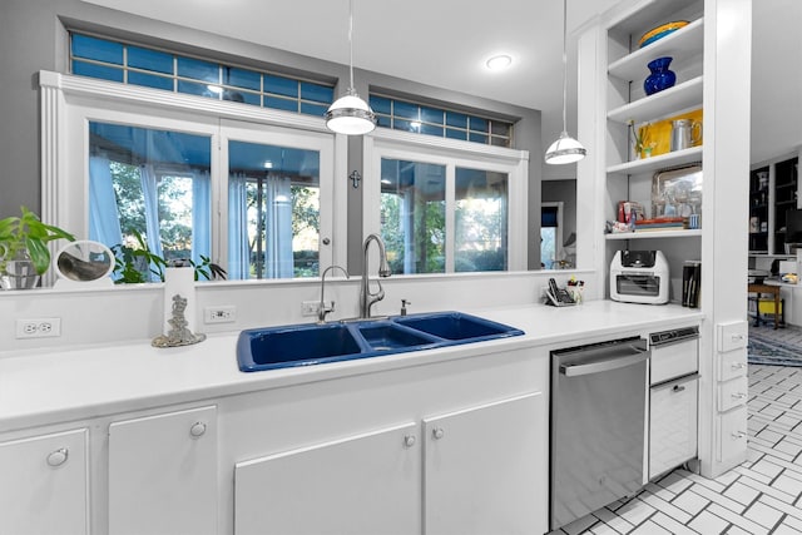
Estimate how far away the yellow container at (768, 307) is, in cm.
560.9
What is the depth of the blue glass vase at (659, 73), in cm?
213.3
